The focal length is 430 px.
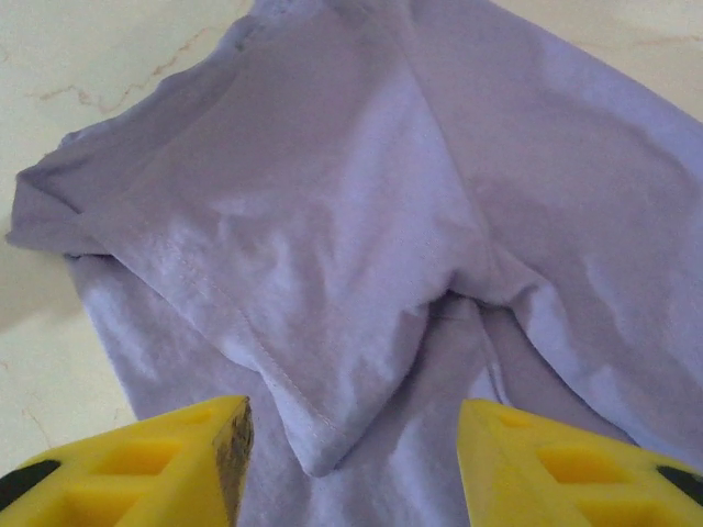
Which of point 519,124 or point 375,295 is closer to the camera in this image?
point 375,295

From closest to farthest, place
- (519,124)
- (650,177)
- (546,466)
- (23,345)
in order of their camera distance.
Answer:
(546,466)
(650,177)
(519,124)
(23,345)

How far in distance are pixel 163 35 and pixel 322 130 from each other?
6.38 inches

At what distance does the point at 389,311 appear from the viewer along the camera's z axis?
0.158m

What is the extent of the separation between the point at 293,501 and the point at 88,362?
0.416 ft

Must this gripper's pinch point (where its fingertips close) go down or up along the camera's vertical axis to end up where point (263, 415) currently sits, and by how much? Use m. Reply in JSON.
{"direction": "down", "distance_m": 0.030}

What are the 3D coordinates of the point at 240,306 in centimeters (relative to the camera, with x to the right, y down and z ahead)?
(-4.9, 1.9, 19.4)

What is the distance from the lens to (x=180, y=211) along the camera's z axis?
0.213 m

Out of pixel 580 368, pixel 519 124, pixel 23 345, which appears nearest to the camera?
pixel 580 368

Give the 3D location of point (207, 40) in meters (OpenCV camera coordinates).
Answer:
(-0.092, -0.144, 0.276)

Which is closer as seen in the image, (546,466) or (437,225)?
(546,466)

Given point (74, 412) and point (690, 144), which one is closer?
point (690, 144)

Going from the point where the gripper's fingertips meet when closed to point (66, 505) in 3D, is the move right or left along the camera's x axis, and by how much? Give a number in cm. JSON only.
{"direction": "left", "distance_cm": 4.0}

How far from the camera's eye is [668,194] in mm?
172

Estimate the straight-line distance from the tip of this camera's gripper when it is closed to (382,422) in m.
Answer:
0.072

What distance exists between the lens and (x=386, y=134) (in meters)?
0.190

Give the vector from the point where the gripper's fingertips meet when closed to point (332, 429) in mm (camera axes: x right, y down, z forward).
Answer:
(-7, 26, 61)

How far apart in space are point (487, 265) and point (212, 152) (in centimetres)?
15.6

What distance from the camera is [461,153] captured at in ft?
0.579

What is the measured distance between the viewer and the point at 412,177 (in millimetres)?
176

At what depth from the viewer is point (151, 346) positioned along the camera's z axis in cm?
20.7

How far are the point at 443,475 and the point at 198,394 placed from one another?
109 mm

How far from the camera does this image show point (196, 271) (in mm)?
204

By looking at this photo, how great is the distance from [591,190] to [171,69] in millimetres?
254

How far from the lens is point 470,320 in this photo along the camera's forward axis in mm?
159

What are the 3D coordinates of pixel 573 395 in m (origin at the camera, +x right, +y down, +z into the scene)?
(0.080, 0.047, 0.152)

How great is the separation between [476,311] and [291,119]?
0.136 m
